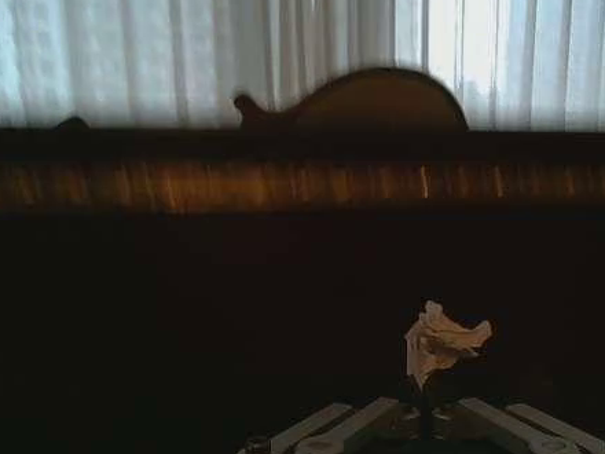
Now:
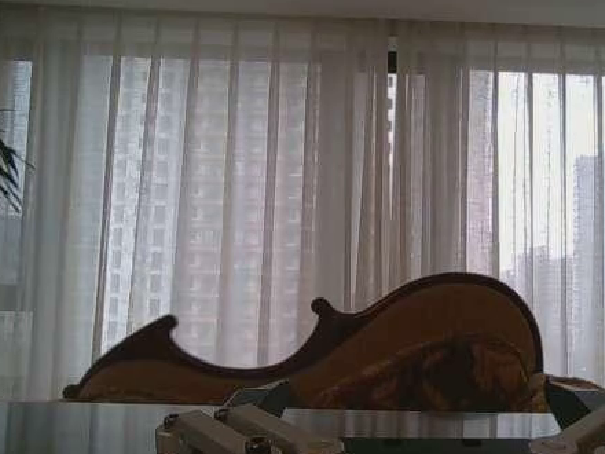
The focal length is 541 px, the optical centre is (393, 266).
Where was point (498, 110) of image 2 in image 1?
out of view
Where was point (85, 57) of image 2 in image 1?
out of view
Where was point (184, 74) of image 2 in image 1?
out of view
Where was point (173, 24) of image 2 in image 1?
out of view
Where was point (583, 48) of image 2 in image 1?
out of view
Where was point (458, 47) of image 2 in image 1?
out of view
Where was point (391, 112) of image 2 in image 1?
out of view
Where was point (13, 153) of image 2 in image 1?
out of view
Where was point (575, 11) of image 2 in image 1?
out of view
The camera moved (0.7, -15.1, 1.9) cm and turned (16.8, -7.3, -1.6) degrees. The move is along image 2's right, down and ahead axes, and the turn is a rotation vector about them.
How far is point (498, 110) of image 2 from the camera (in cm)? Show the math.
Same point in image 1: out of view, so can't triangulate
Depth ≈ 267.0 cm
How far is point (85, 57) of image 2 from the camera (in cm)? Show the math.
Same point in image 1: out of view, so can't triangulate
Depth ≈ 257.8 cm
